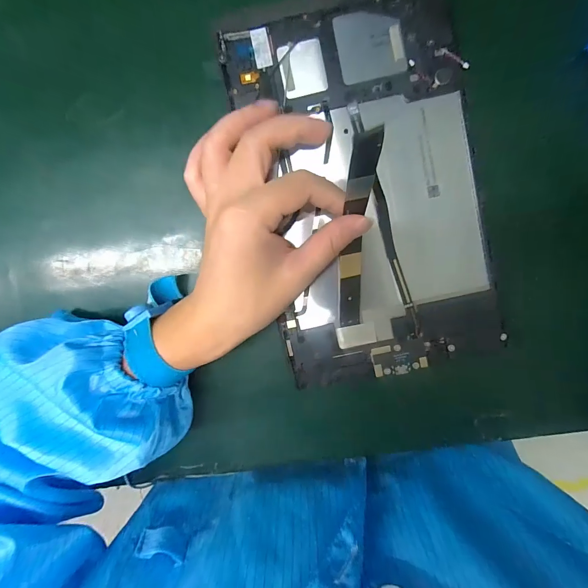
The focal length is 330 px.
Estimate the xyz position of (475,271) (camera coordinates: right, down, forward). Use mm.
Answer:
(124, -16, 221)

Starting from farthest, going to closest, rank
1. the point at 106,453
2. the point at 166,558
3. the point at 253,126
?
the point at 166,558 > the point at 106,453 > the point at 253,126

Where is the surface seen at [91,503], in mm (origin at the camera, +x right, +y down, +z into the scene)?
(-146, 152, 256)

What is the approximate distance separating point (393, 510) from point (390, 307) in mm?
149

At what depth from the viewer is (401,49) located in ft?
0.668

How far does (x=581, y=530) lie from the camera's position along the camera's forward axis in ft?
0.673

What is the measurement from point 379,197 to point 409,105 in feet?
0.201

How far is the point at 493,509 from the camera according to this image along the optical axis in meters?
0.229

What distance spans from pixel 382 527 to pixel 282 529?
70mm

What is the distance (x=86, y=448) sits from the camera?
0.675ft

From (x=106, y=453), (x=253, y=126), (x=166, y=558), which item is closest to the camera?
(x=253, y=126)

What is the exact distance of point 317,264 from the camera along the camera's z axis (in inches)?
7.87

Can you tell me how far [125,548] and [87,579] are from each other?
0.022 metres

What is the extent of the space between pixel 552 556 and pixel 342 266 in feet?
0.702

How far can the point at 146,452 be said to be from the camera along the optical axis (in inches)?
8.18

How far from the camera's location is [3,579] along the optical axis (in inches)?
7.36

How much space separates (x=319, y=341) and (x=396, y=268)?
73mm

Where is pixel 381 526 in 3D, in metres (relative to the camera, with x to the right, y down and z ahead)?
(0.063, 0.162, 0.237)

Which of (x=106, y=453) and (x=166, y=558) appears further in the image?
(x=166, y=558)

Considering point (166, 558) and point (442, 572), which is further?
point (166, 558)

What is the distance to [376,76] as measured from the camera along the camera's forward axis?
0.682ft

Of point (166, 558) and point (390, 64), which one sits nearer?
point (390, 64)

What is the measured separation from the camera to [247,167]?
187 mm
